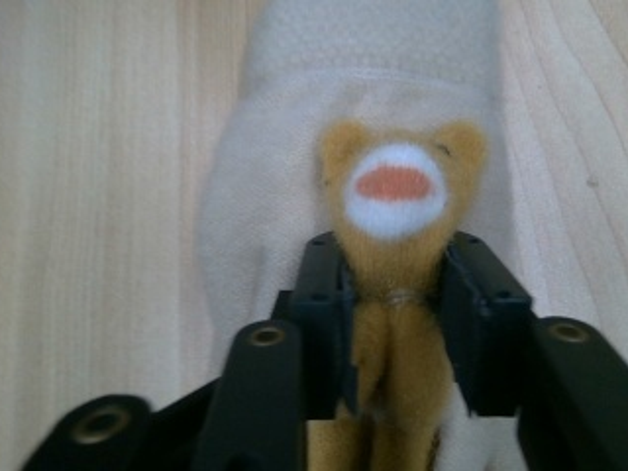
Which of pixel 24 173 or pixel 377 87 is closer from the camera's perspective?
pixel 377 87

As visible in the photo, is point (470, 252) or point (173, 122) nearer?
point (470, 252)

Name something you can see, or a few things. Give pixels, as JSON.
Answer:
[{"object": "top cream sock", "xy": [263, 236]}]

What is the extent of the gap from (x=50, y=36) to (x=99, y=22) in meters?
0.020

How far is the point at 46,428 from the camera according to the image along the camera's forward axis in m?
0.151

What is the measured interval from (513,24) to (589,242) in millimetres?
88

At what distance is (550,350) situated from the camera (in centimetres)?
6.1

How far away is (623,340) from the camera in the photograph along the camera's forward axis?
0.135m

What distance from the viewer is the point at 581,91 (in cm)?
15.0

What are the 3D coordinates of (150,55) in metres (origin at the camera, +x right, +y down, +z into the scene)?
(-0.063, -0.069, 0.171)

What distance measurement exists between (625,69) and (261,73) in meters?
0.135

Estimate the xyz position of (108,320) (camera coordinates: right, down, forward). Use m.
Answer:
(-0.071, 0.030, 0.155)

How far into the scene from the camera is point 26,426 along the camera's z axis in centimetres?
15.2

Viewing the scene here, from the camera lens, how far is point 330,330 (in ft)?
0.244

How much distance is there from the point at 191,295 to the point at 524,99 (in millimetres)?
141

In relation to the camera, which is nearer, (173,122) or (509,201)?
(509,201)

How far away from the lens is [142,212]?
160 millimetres

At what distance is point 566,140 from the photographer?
0.485 feet
